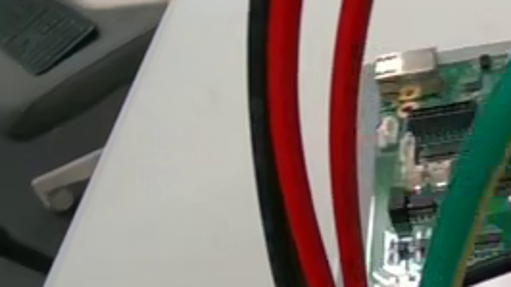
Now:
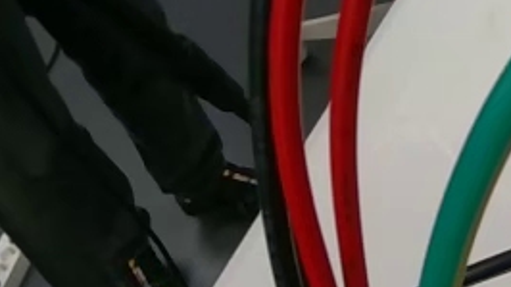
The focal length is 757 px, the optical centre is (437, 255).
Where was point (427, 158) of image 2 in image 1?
[182, 212]
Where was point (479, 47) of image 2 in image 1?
[208, 116]
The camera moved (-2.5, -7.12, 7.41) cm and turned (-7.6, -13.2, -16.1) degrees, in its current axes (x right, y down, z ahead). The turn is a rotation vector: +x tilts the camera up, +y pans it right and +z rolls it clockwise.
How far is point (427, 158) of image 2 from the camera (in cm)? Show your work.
Same point in image 1: (182, 212)
Lens distortion: small
Corrected for the turn = (182, 212) rotated by (7.6, 13.2, 16.1) degrees = (395, 71)
Disparity in y = 71 - 158 = -87 px
Pixels from centre = 71 - 255 = -184 px
Depth = (focal length * move down - pixels from centre * move ahead) / disparity = (757 * (-7.12) - (-184) * 7.41) / (-87) = (-5389.84 - (-1363.44)) / (-87) = -4026.4 / (-87) = 46.3 cm
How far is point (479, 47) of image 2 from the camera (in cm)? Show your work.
Same point in image 1: (208, 116)
Lens distortion: small
Corrected for the turn = (208, 116) rotated by (7.6, 13.2, 16.1) degrees = (443, -18)
Disparity in y = -18 - 47 = -65 px
Pixels from centre = -18 - 255 = -273 px
Depth = (focal length * move down - pixels from centre * move ahead) / disparity = (757 * (-7.12) - (-273) * 7.41) / (-65) = (-5389.84 - (-2022.93)) / (-65) = -3366.91 / (-65) = 51.8 cm
